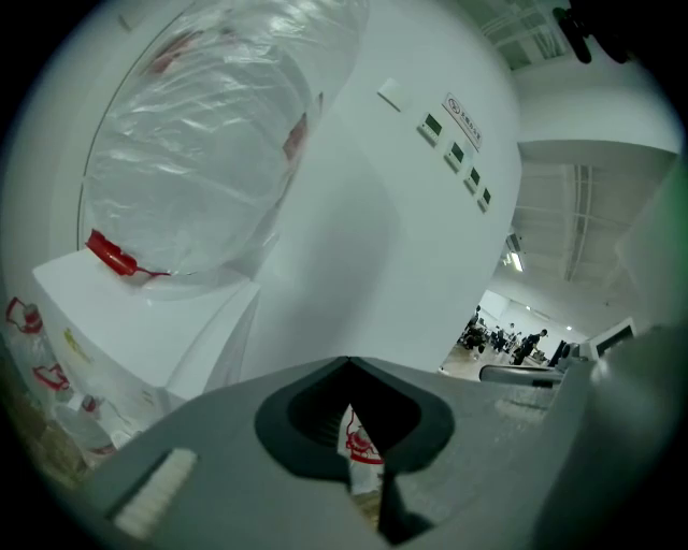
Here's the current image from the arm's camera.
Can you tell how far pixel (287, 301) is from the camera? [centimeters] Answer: 37.0 centimetres
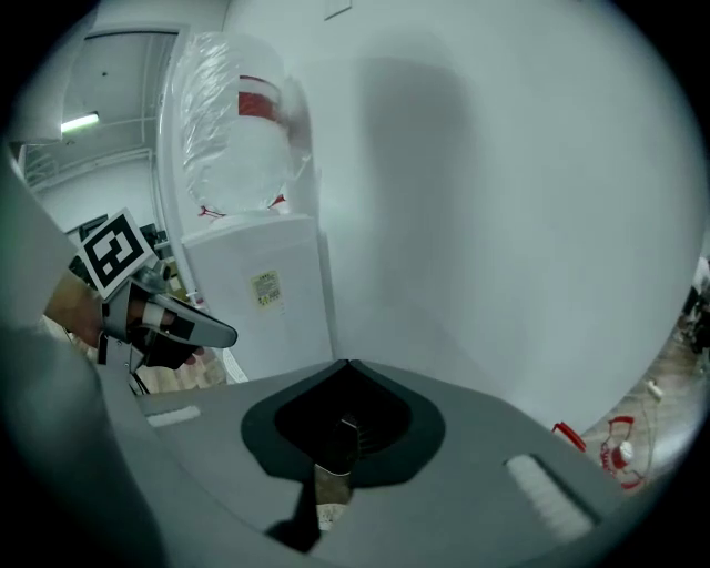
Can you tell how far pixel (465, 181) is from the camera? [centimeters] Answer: 20.9 centimetres
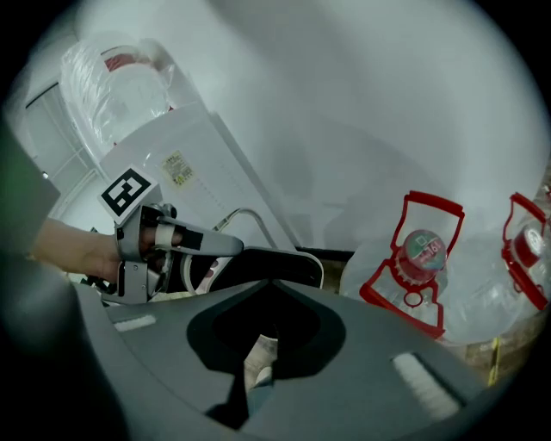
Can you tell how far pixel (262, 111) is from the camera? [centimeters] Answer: 24.1 centimetres
